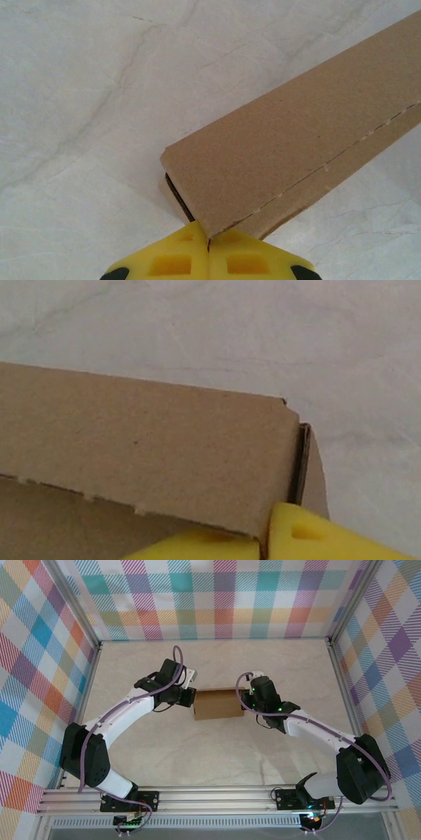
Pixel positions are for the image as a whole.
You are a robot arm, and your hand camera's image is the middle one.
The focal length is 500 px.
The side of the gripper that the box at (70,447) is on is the left.
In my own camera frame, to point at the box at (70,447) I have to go up.
